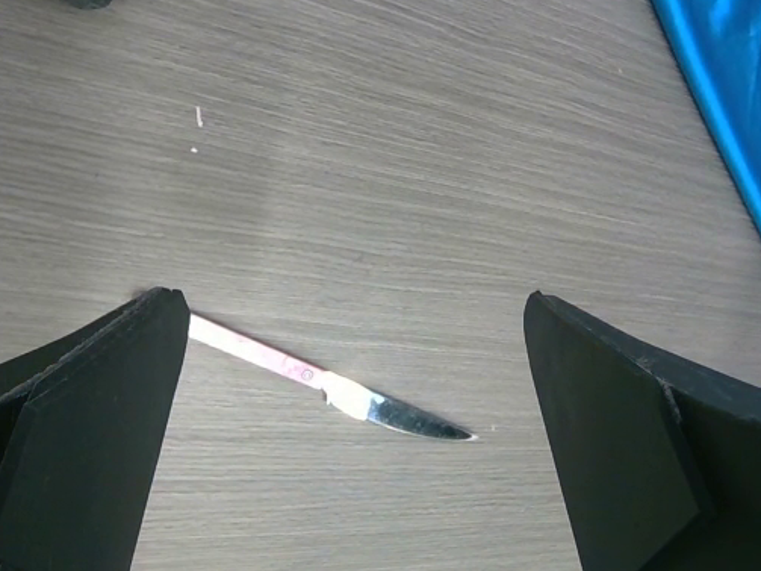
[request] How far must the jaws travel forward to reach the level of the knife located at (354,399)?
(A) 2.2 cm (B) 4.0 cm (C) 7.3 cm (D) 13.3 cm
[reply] (C) 7.3 cm
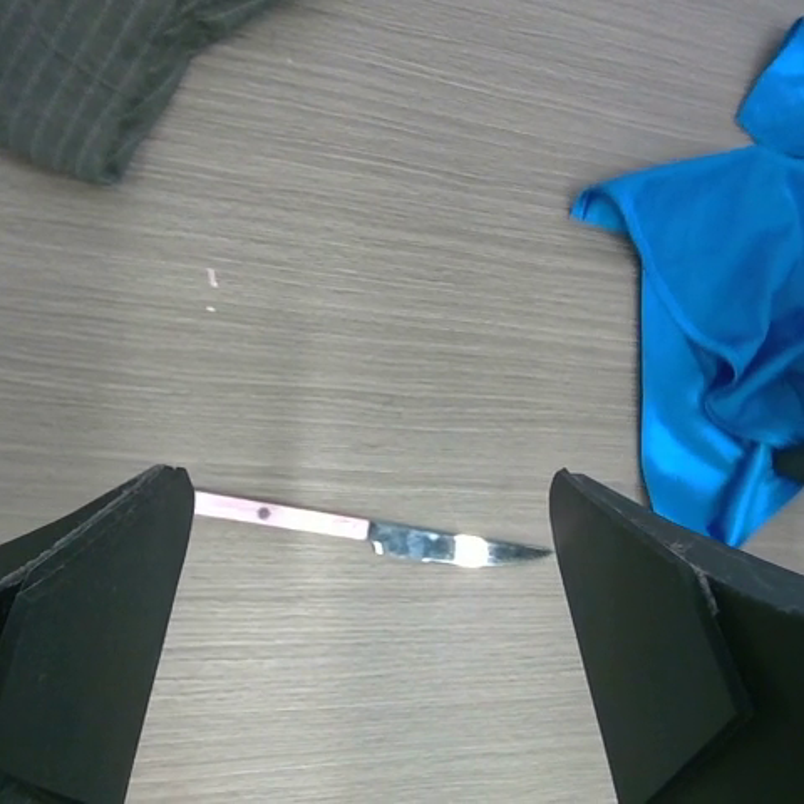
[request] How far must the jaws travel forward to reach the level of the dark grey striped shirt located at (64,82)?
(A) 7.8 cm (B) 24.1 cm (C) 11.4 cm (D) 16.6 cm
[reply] (B) 24.1 cm
